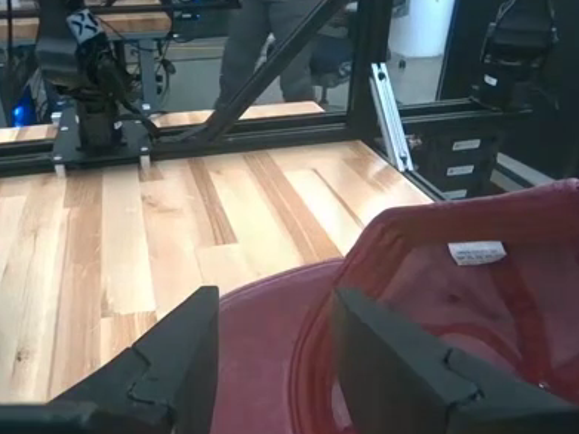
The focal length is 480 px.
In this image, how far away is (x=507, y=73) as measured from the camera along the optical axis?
749 mm

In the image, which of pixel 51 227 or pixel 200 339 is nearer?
pixel 200 339

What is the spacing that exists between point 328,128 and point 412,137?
0.418 feet

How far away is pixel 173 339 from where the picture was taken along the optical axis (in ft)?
0.245

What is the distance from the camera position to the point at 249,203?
540mm

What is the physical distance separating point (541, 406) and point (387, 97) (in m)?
0.622

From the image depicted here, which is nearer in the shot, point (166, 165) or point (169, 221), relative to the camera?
point (169, 221)

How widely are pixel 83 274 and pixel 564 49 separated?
243.7cm

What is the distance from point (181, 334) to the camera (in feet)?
0.252

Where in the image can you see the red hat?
(498,296)

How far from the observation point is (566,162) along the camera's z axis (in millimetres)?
2360

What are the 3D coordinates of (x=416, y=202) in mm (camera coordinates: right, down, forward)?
(140, -16, 556)

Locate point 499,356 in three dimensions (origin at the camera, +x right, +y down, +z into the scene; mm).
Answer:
(113, 76, 272)

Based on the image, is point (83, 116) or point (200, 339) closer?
point (200, 339)

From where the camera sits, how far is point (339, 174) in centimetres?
61.2

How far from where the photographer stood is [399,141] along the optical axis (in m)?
0.634

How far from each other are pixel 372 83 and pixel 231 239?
0.317 metres

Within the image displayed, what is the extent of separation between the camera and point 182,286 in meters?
0.409
